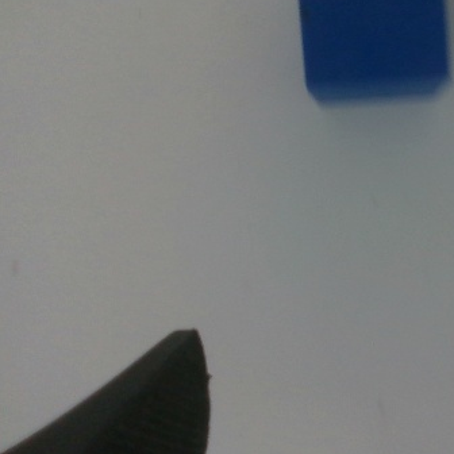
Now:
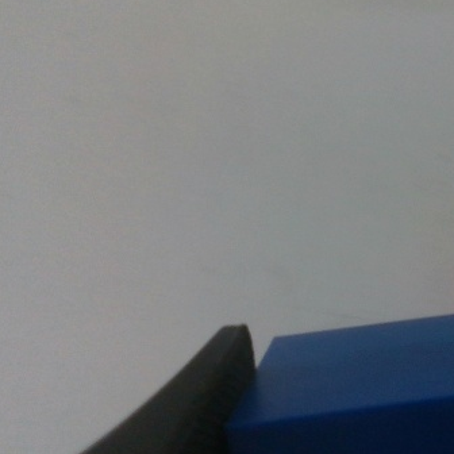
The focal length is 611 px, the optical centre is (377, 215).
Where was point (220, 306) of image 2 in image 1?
out of view
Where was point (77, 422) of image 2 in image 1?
out of view
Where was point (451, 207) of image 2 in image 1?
out of view
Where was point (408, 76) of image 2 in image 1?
out of view
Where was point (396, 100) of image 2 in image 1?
out of view
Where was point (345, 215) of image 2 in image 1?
out of view
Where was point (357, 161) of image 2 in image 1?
out of view
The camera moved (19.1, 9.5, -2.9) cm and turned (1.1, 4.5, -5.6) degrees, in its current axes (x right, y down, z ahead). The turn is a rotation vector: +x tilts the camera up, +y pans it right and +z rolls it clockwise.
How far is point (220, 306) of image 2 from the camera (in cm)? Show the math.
In image 1: out of view, so can't triangulate
Estimated depth ≈ 31.5 cm
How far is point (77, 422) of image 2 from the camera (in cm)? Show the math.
In image 1: out of view, so can't triangulate
Estimated depth ≈ 31.6 cm
